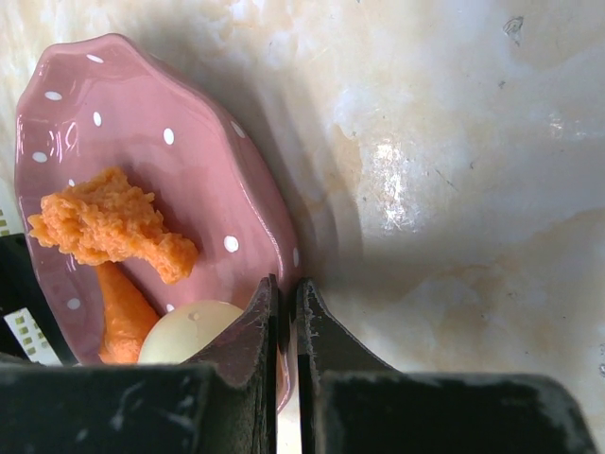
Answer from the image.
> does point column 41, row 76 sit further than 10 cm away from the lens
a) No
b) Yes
b
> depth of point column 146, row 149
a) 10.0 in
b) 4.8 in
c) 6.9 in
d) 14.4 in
c
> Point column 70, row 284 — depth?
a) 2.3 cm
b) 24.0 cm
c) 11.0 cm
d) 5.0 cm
b
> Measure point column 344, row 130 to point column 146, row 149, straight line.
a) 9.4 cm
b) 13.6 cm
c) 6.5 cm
a
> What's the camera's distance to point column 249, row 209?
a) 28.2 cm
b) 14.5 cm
b
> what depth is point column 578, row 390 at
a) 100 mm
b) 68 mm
a
